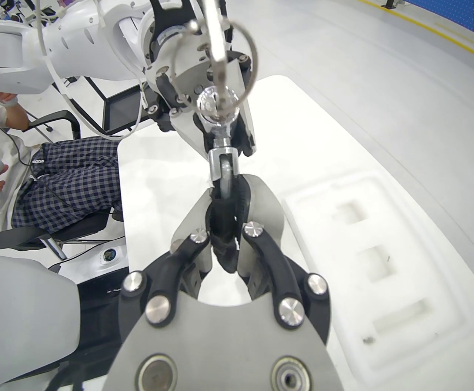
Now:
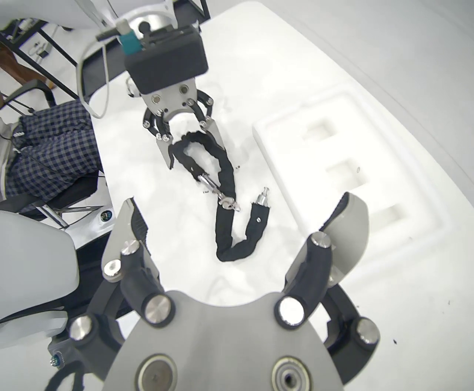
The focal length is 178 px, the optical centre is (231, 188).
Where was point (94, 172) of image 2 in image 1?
[107, 209]
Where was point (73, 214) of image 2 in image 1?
[73, 245]
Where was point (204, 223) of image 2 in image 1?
[224, 295]
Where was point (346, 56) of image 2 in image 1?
[355, 119]
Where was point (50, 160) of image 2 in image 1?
[67, 193]
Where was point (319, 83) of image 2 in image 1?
[346, 161]
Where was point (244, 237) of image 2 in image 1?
hidden
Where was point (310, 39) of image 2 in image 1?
[322, 100]
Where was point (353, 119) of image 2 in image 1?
[382, 204]
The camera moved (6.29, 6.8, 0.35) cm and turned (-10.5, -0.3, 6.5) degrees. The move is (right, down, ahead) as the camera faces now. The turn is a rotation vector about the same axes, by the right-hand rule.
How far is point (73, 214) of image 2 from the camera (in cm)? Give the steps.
Same point in image 1: (73, 245)
Lens distortion: too large to triangulate
Depth ≈ 76.5 cm
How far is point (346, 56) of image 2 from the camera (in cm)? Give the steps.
Same point in image 1: (355, 119)
Lens distortion: too large to triangulate
Depth ≈ 106.4 cm
